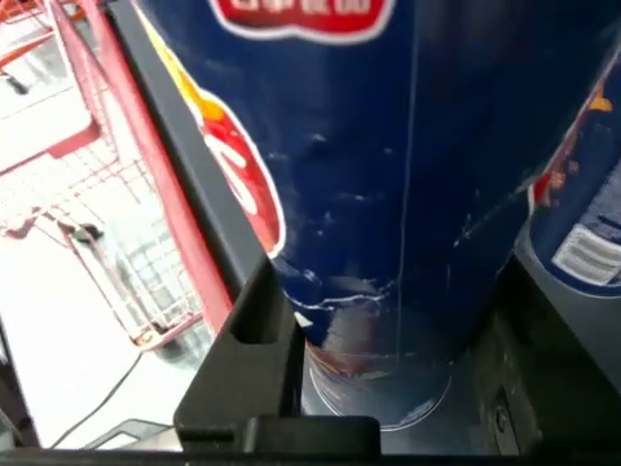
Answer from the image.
(1) depth of the surface at <114, 211>
I need it in feet.
Solution: approximately 4.7 ft
(2) depth of the surface at <92, 231>
I need it in feet.
Solution: approximately 4.6 ft
(3) depth of the surface at <159, 170>
I need it in feet.
Solution: approximately 1.0 ft
(4) depth of the surface at <39, 62>
I need it in feet.
Solution: approximately 6.4 ft
(5) depth of the surface at <102, 360>
I need it in feet.
Solution: approximately 4.0 ft
